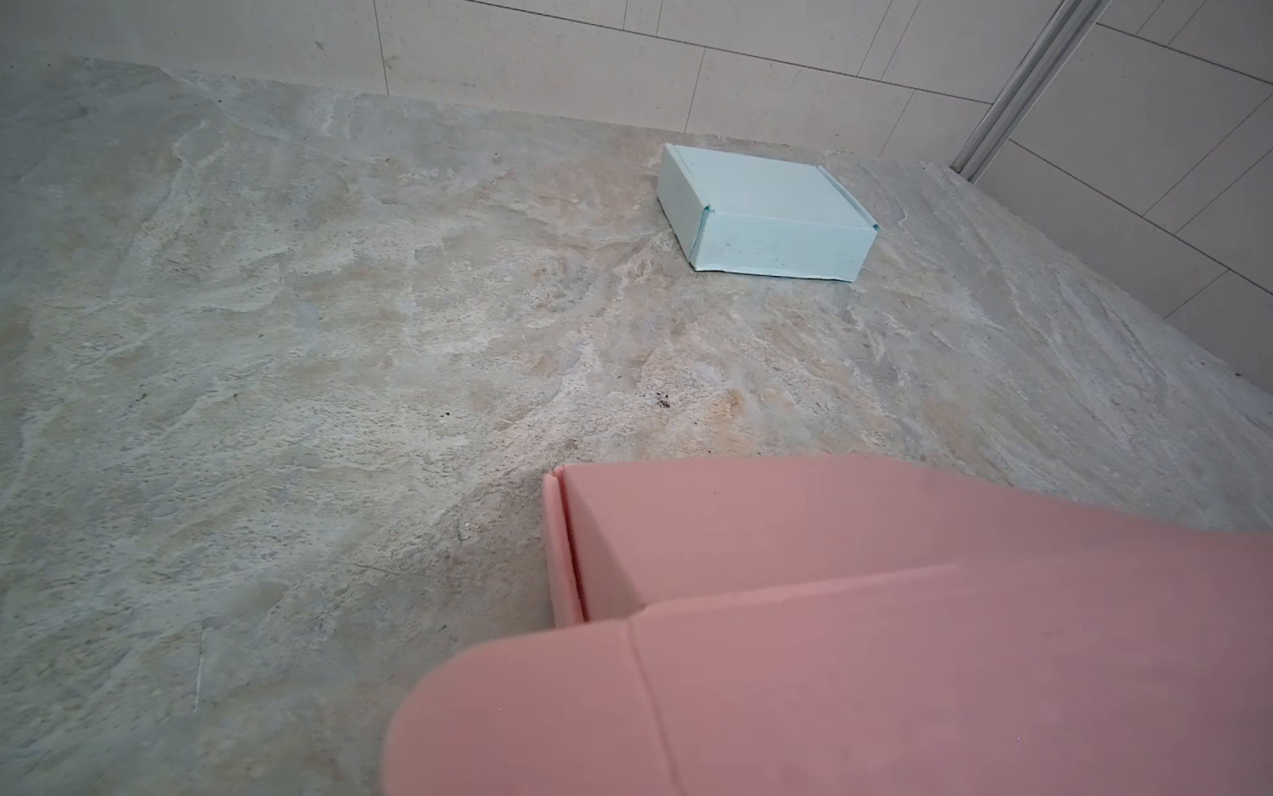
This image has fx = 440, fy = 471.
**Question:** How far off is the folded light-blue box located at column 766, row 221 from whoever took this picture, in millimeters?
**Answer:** 328 mm

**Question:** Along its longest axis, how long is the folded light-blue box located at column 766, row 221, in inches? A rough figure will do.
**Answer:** 7 in

